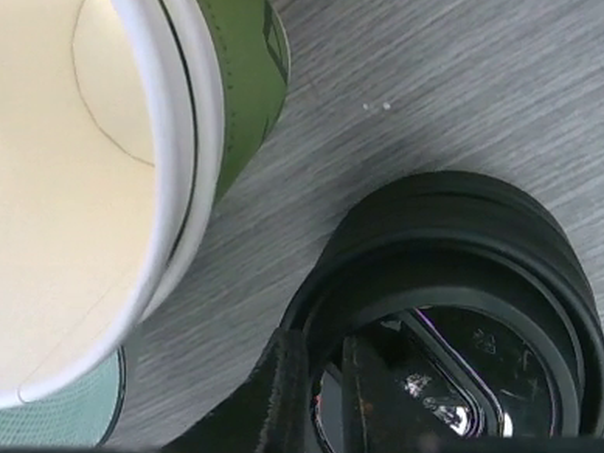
the cup at (64, 70) depth along approach from the jaw tips:
7.5 cm
the cup at (64, 70) left or right of hand:
Left
